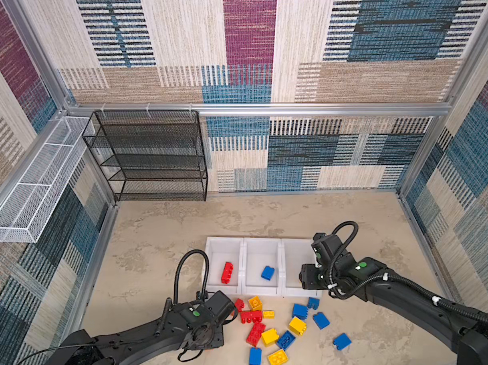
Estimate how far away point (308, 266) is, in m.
0.78
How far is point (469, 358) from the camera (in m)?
0.43
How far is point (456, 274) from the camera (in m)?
0.97
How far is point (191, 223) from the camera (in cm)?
114.6
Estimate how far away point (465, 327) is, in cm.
44.9
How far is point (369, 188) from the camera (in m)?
1.26
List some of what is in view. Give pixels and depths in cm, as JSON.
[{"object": "long red flat lego", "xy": [248, 316], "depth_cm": 87.8}, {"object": "blue lego in bin", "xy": [268, 272], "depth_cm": 99.6}, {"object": "blue lego brick", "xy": [313, 303], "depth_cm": 90.7}, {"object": "long red lego brick", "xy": [228, 267], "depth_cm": 99.3}, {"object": "yellow lego brick studs", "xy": [256, 304], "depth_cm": 89.4}, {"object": "yellow lego brick", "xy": [270, 336], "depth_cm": 84.9}]
